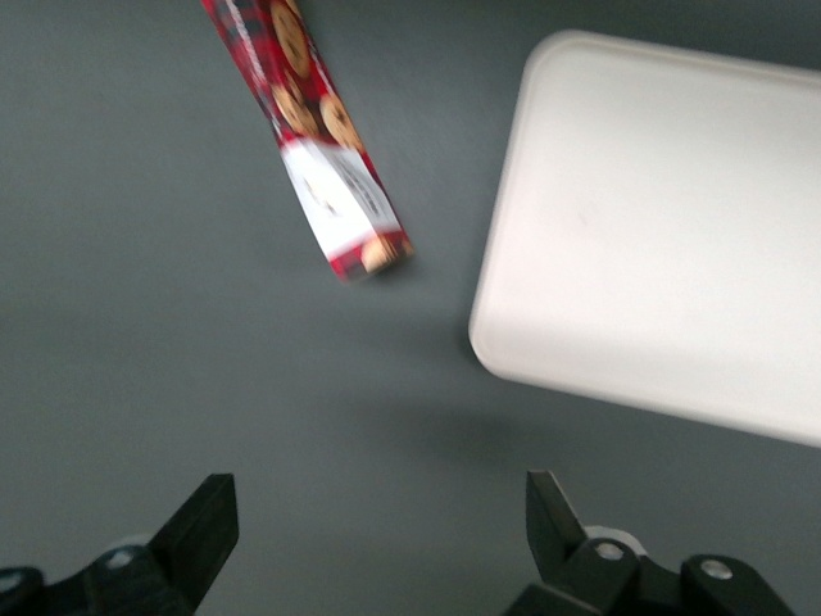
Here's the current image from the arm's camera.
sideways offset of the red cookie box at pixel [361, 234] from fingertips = 2 centimeters to the left
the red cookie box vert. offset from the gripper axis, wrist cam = 8 centimeters up
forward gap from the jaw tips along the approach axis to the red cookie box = 19 centimeters
